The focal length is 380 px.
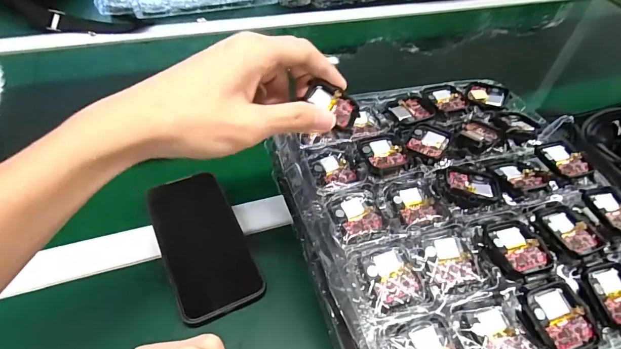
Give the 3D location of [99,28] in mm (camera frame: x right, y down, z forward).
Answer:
(-378, -262, 679)

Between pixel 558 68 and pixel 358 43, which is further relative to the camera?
pixel 558 68

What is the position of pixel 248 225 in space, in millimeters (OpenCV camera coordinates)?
(-65, 54, 401)

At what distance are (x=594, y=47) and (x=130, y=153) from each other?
4.319ft

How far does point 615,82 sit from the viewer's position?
3.466 ft

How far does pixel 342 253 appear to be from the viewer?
10.95 inches

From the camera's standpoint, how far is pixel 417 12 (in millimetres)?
861

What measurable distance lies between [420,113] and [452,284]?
0.581ft

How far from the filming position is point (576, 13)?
112.6 centimetres

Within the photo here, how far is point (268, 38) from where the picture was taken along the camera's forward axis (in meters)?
0.25

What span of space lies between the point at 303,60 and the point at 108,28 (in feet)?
1.86

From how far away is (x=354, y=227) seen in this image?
11.82 inches

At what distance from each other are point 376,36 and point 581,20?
69.2cm

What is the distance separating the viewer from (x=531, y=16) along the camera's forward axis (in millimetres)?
1046

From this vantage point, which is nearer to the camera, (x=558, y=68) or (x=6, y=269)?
(x=6, y=269)

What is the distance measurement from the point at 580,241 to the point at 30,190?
359mm

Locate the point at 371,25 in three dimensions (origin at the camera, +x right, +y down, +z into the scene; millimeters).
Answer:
(140, -342, 871)

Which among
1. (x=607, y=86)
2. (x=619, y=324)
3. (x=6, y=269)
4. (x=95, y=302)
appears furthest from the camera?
(x=607, y=86)

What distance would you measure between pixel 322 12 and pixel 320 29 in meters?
0.04

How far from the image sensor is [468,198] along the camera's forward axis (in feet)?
0.98

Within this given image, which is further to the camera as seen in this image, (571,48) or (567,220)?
(571,48)

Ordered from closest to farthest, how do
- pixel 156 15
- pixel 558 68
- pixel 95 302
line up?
pixel 95 302, pixel 156 15, pixel 558 68

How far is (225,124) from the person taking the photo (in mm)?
231
